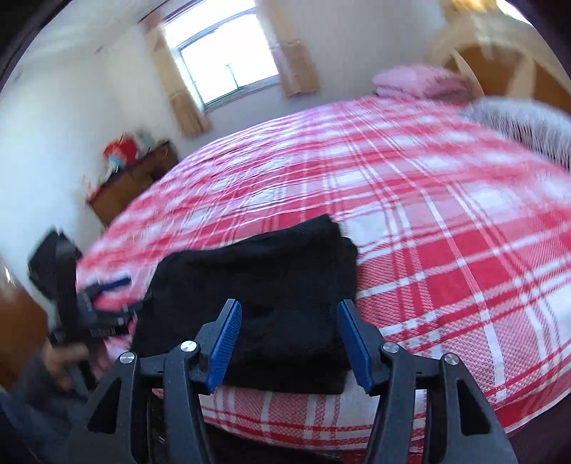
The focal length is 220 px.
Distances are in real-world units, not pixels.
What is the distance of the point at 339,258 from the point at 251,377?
0.122 m

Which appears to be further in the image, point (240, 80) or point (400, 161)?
point (240, 80)

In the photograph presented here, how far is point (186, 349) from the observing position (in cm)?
7.2

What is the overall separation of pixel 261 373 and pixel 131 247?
1.699 feet

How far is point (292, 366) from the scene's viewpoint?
13.5 centimetres

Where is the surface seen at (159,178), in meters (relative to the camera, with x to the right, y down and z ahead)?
(-1.498, -0.794, 2.185)

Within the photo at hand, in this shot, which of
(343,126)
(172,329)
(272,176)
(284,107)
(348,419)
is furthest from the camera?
(284,107)

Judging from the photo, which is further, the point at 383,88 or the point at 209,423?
the point at 383,88

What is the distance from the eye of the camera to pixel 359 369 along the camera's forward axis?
72mm

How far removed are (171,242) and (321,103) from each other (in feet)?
7.071

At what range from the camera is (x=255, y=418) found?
0.131 m

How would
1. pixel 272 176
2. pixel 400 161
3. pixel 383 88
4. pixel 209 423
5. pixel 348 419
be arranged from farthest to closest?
pixel 383 88 > pixel 272 176 > pixel 400 161 > pixel 209 423 > pixel 348 419

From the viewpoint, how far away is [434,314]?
0.116m

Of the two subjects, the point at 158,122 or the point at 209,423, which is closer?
the point at 209,423

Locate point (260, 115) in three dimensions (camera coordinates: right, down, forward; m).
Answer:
(-0.284, -1.414, 2.065)

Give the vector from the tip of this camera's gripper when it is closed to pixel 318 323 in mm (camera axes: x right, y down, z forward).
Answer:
(21, 18, 17)

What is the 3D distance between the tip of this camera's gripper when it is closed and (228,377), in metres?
0.097

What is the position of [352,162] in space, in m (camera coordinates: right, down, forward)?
(0.131, -0.167, 0.405)

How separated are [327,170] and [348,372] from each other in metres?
0.370

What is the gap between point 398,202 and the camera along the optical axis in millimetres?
232

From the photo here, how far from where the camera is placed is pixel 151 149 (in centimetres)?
206.7

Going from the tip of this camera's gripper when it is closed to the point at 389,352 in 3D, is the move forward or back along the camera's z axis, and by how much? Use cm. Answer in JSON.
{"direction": "back", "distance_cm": 6.1}

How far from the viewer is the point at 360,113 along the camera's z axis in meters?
0.771

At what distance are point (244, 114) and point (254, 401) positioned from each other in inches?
99.38

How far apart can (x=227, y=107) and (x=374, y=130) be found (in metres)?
2.133

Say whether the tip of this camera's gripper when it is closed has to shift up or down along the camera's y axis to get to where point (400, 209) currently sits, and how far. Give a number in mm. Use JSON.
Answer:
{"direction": "up", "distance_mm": 77}

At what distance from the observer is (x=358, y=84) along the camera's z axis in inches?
66.03
